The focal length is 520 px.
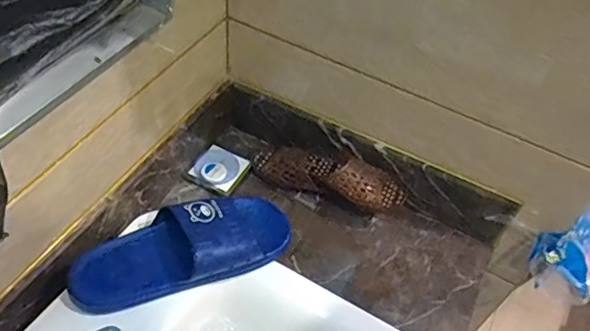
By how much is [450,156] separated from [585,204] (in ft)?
0.649

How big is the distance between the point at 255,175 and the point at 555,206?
479 mm

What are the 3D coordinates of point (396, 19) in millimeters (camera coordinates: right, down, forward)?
(134, -194, 686)

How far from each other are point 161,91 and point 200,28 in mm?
149

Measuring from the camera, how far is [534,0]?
57.3 cm

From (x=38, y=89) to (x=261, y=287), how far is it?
35.3cm

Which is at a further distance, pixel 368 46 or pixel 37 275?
pixel 368 46

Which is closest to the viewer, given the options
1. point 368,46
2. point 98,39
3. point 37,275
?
point 98,39

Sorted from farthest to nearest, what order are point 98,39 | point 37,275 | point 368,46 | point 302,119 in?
point 302,119, point 368,46, point 37,275, point 98,39

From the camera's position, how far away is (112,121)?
26.50 inches

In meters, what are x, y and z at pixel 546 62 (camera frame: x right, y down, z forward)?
(0.301, -0.124, 0.623)

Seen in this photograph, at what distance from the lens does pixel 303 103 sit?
0.875 metres

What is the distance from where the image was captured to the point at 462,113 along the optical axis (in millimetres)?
732

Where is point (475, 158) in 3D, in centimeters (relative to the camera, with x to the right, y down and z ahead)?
(26.8, -1.1, 77.2)

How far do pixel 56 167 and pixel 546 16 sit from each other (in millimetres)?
586

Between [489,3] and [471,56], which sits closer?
[489,3]

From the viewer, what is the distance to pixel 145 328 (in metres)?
0.613

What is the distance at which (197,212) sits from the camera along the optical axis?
64.6 centimetres

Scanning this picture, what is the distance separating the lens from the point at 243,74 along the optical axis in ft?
2.900

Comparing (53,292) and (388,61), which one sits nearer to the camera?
(53,292)

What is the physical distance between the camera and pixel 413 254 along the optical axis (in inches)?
33.02

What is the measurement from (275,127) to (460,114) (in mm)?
334

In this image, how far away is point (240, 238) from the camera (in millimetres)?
637
